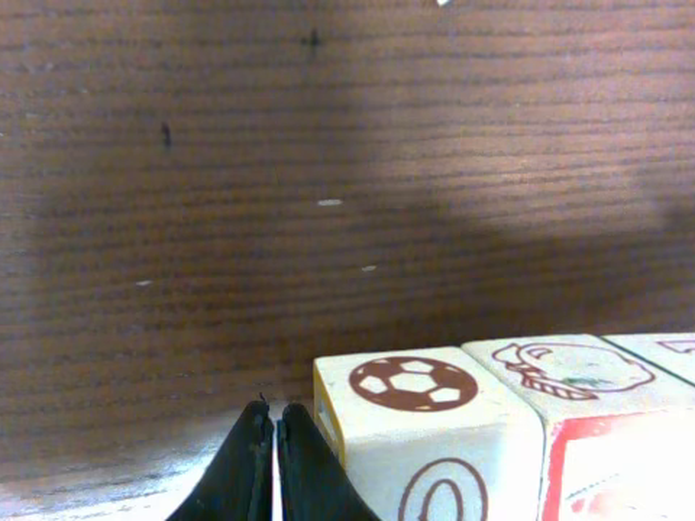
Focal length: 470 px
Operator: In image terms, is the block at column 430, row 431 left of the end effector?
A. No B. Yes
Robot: A.
